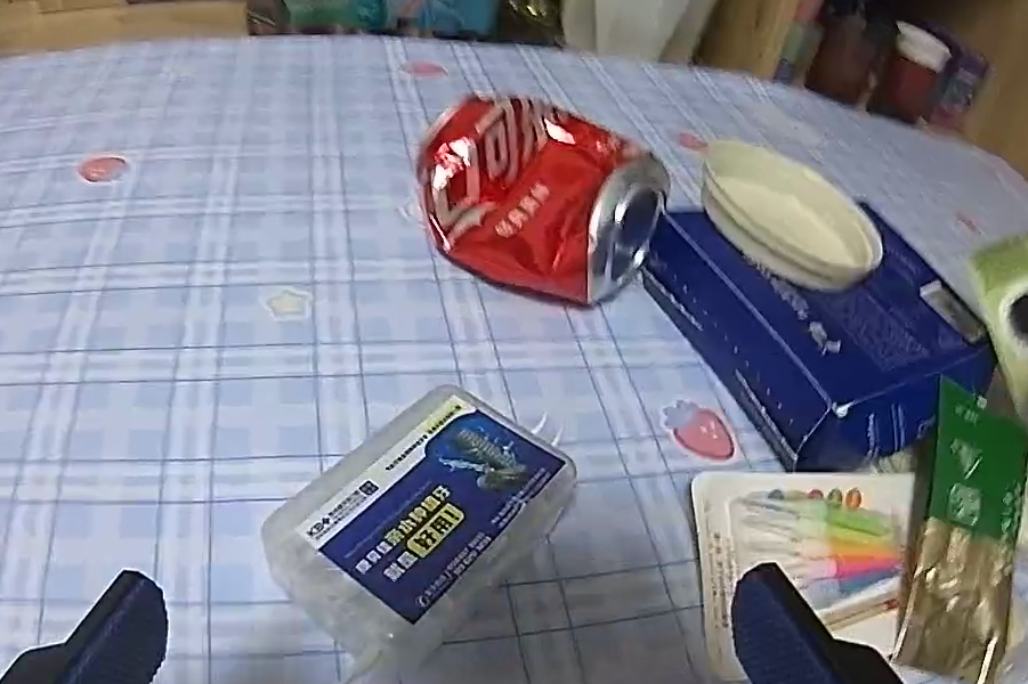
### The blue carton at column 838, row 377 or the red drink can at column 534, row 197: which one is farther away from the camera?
The red drink can.

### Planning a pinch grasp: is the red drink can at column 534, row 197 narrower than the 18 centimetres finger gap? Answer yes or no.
yes

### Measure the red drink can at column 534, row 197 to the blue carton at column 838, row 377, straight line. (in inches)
Estimated: 5.5 inches.

